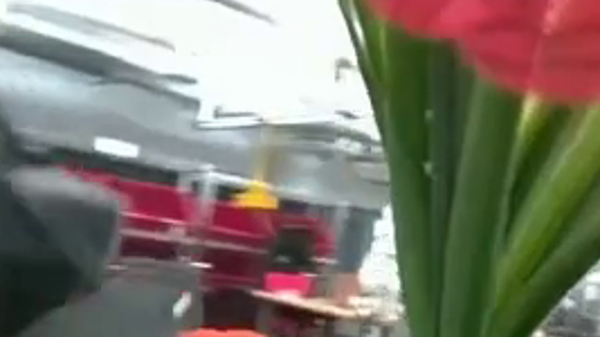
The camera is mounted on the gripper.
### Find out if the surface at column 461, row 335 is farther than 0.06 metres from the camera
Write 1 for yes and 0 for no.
1

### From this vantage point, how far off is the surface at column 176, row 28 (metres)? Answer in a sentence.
The surface at column 176, row 28 appears at a camera distance of 4.497 metres.

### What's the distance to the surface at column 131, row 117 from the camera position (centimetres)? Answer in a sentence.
Measured from the camera, the surface at column 131, row 117 is 464.2 centimetres away.

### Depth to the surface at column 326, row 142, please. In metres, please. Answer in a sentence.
From the viewpoint of this photo, the surface at column 326, row 142 is 4.939 metres away.

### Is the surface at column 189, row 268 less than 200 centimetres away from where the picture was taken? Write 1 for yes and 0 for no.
0

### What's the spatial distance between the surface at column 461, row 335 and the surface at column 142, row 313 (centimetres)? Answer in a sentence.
The surface at column 461, row 335 and the surface at column 142, row 313 sit about 20.3 centimetres from each other.

